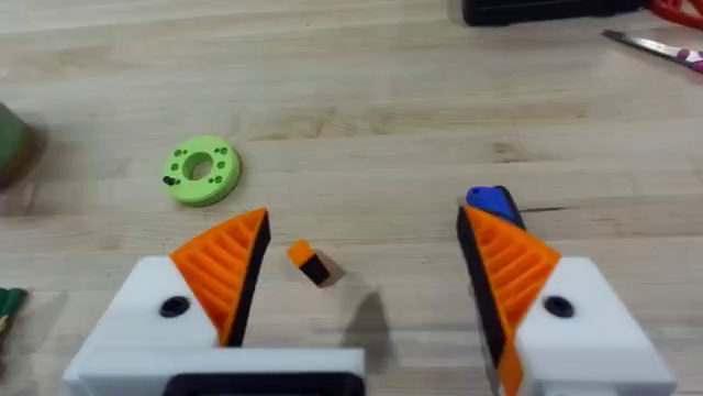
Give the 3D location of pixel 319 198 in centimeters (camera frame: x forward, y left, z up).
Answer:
(46.0, 4.3, -0.7)

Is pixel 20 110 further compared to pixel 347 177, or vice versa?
pixel 20 110

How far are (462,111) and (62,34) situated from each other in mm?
623

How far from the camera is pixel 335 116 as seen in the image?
50.4 cm

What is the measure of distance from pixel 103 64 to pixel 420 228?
20.41 inches

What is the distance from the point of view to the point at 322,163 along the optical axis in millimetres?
478

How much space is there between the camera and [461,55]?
0.520m

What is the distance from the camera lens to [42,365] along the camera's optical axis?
1.368 ft

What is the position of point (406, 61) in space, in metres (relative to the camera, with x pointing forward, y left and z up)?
(0.527, -0.066, 0.172)

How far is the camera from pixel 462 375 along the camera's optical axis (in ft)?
1.212

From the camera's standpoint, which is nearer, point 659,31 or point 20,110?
point 659,31

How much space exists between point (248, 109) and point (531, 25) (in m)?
0.386

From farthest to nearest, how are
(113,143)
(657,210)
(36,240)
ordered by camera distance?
1. (113,143)
2. (36,240)
3. (657,210)

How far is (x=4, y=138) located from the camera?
1.610ft

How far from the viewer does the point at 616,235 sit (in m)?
0.405

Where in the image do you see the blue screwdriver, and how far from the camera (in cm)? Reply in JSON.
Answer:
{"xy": [491, 200], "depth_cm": 39.9}

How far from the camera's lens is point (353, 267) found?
1.386 ft

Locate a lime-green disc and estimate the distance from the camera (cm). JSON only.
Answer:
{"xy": [200, 171], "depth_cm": 49.0}
